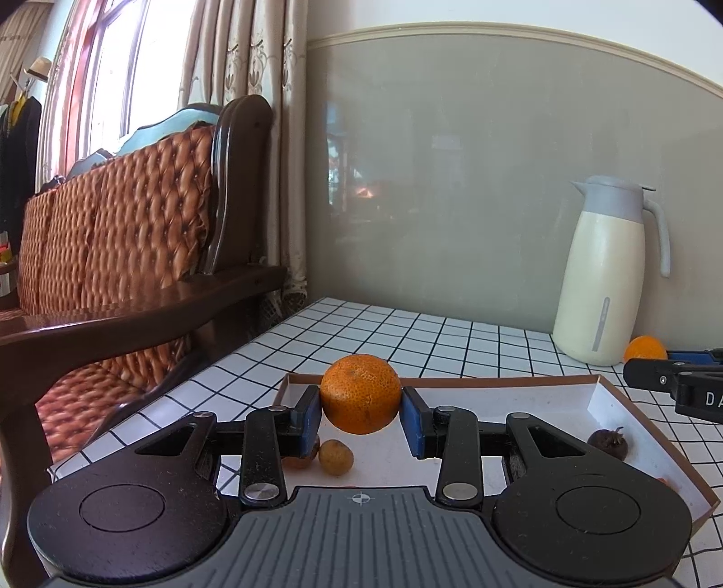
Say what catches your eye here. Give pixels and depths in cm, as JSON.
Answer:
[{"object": "small tan fruit", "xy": [335, 457], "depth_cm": 23.3}, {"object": "orange tangerine", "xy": [360, 392], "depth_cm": 13.6}, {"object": "shallow white box", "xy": [597, 398], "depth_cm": 29.3}, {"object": "dark fruit", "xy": [609, 443], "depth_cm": 22.3}]

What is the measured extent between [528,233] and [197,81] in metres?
0.770

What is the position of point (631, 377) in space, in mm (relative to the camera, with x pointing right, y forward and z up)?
(170, 161, -41)

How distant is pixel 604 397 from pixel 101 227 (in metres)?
1.037

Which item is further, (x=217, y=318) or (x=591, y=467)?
(x=217, y=318)

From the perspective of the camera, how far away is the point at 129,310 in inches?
13.54

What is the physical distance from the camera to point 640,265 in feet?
1.195

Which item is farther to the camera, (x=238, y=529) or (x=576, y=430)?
(x=576, y=430)

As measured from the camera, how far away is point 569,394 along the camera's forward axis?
0.989 ft

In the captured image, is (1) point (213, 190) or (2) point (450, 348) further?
(1) point (213, 190)

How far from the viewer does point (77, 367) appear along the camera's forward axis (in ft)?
0.836

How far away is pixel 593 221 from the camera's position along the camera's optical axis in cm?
38.1

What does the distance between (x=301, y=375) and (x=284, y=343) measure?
17.3cm

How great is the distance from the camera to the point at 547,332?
0.558 metres

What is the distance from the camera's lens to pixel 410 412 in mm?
117

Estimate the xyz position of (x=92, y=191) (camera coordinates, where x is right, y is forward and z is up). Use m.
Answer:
(-0.763, 0.687, 0.345)

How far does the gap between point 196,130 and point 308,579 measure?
2.276 ft

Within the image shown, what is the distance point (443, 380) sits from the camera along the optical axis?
0.978ft
